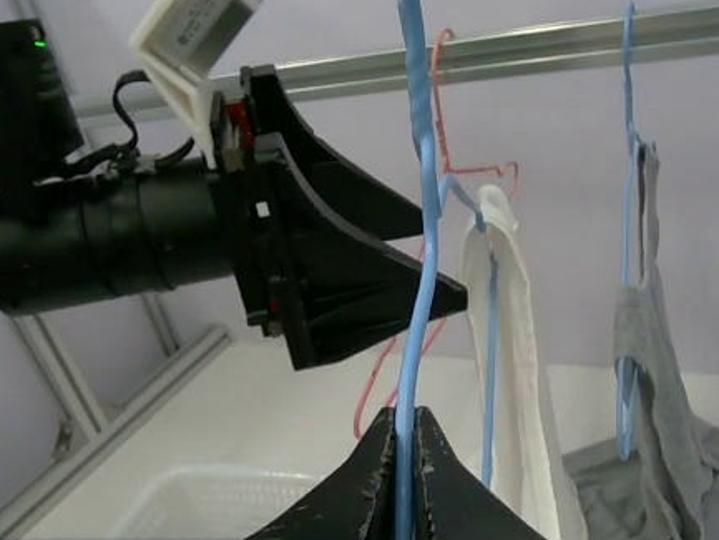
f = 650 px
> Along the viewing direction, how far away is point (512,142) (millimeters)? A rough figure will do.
820
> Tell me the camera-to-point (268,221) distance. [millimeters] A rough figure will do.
284
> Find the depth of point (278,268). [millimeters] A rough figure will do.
276
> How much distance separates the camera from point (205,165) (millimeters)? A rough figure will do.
281
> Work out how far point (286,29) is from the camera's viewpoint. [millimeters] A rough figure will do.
881
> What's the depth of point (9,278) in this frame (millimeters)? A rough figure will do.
289
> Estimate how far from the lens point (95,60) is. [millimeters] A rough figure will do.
1036
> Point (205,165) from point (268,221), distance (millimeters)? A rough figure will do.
34
